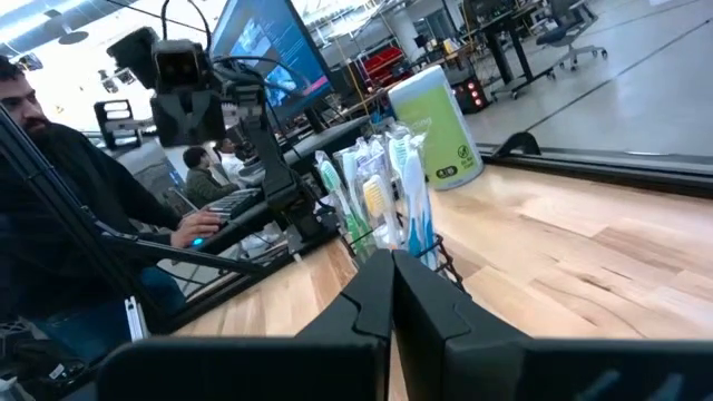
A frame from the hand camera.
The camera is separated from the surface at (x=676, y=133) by 2.185 meters.
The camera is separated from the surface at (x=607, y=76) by 3.638 meters.
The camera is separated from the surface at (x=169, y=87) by 0.422 meters.
